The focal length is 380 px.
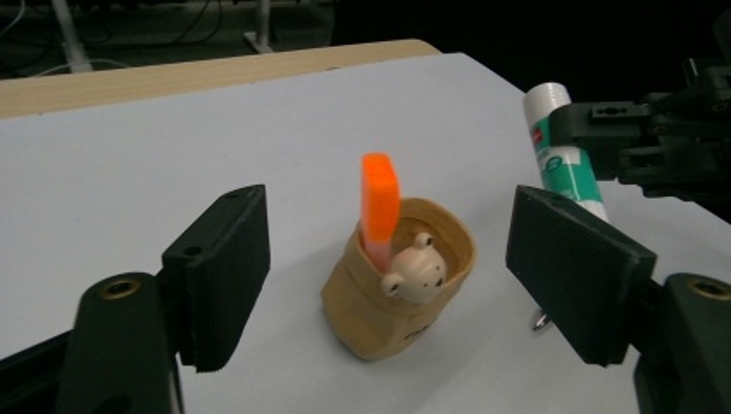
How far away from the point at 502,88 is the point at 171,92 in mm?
465

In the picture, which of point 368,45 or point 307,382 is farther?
point 368,45

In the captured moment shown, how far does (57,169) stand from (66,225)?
0.197 ft

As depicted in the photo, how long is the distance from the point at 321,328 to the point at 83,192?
20.9cm

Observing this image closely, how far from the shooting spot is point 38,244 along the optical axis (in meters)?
0.246

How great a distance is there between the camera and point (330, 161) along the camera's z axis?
1.220 feet

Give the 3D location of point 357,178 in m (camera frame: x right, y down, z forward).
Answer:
(-0.008, -0.028, 0.362)

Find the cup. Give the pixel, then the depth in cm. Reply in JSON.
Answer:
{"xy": [400, 287], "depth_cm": 17.6}

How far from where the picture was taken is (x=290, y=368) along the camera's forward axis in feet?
0.753

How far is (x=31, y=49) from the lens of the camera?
1.365 m

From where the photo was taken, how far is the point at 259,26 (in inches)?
67.05

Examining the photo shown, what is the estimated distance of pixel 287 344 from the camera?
0.785 ft

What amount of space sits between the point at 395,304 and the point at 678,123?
0.161 m

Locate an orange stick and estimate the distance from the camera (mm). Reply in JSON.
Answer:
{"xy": [380, 207], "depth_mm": 176}

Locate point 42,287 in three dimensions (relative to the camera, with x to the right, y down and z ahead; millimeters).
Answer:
(-199, 49, 229)

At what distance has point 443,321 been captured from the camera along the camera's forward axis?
27.6 centimetres

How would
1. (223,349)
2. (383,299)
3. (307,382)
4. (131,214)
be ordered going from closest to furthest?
1. (223,349)
2. (383,299)
3. (307,382)
4. (131,214)

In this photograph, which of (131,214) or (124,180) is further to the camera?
(124,180)

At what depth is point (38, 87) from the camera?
376 mm
